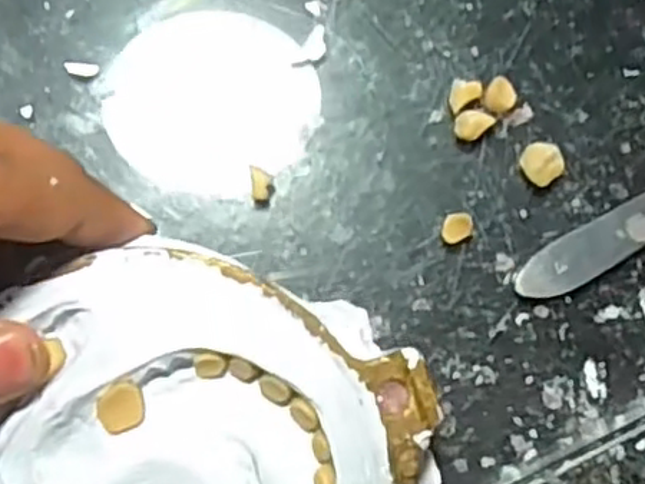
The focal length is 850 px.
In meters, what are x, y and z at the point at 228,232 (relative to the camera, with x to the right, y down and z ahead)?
(-0.024, -0.002, 0.218)

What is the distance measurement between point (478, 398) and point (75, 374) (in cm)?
10.0

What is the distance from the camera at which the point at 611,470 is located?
222mm

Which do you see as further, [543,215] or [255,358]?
[543,215]

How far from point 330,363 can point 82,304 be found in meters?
0.06

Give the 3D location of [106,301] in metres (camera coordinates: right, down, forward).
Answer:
(-0.047, 0.013, 0.183)

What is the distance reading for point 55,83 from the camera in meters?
0.22

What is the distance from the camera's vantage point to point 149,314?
18.3 centimetres

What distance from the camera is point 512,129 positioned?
22.8cm

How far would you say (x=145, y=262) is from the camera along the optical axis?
0.18 m

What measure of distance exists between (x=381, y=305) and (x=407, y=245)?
1.7cm

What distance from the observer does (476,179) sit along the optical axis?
22.6cm

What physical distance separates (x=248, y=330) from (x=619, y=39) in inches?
5.13

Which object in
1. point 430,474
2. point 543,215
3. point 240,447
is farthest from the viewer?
point 543,215

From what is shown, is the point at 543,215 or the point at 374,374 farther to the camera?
the point at 543,215

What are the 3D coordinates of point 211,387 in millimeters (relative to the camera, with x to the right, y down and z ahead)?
(-25, 32, 189)

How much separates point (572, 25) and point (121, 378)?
150mm

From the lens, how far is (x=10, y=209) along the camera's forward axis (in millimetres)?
157

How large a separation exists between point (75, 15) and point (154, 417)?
0.11m

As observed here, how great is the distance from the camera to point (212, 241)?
0.22 meters

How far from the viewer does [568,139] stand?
228 mm

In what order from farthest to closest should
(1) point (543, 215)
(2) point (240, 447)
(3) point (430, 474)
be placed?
1. (1) point (543, 215)
2. (3) point (430, 474)
3. (2) point (240, 447)

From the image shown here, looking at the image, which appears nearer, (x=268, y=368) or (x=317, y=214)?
(x=268, y=368)
